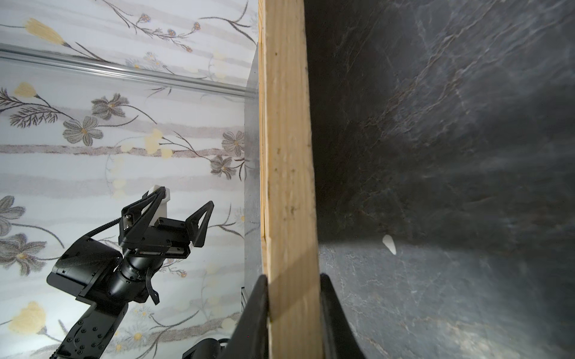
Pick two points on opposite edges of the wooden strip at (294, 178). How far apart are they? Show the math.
Real span ≈ 2.1 cm
Endpoints: (262, 180), (313, 178)
Span in pixels = √((313 − 262)² + (180 − 178)²) = 51 px
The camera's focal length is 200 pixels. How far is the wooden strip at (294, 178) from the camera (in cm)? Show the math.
Depth = focal length × real span / span in pixels = 200 × 2.1 / 51 = 8.2 cm
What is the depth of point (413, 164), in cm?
12.1
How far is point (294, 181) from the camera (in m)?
0.082
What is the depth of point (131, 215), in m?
0.320
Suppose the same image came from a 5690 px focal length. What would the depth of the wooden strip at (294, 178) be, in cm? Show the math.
Depth = focal length × real span / span in pixels = 5690 × 2.1 / 51 = 234.3 cm
